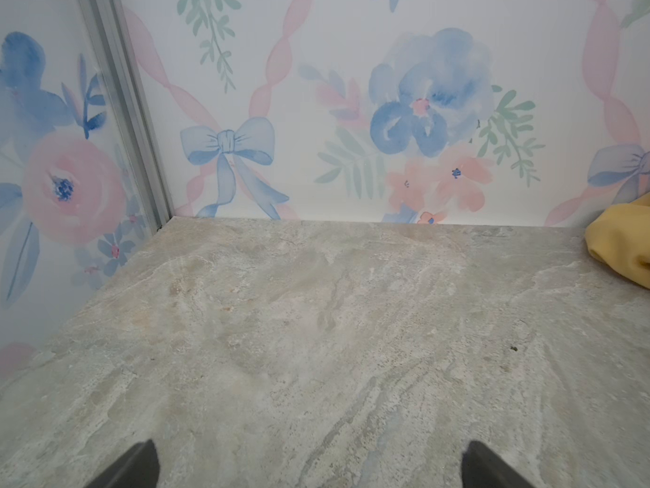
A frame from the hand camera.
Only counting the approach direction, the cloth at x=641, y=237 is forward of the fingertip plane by 23.9 cm.
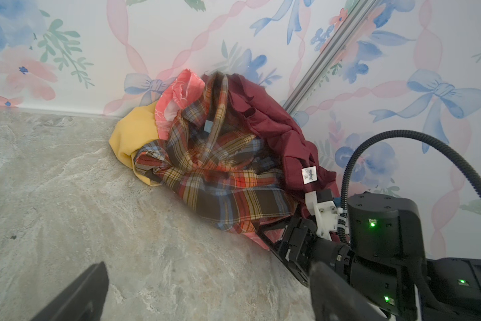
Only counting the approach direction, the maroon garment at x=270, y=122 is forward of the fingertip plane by 31.3 cm.
